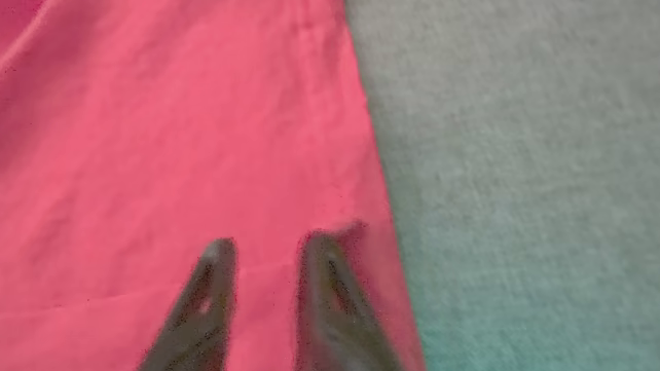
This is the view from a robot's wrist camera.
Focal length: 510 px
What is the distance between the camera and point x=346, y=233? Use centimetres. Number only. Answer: 12.2
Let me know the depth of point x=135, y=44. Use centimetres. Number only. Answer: 16.9
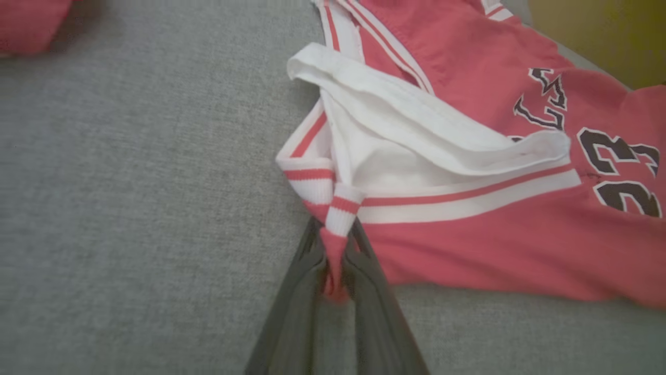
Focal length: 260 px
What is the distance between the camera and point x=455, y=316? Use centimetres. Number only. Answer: 11.3
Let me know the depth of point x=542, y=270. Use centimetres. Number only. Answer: 12.4
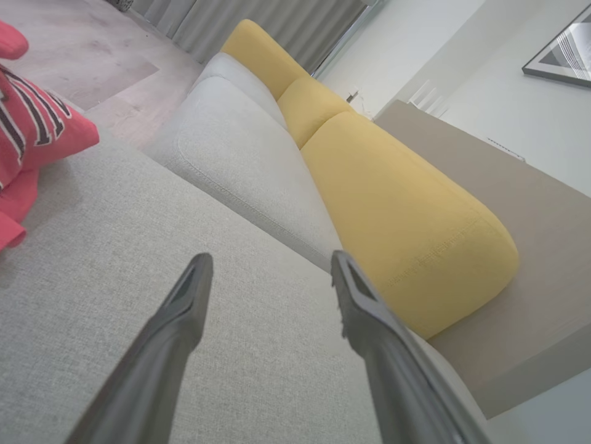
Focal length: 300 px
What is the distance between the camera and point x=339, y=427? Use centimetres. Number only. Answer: 28.2
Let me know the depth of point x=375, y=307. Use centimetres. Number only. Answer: 7.9
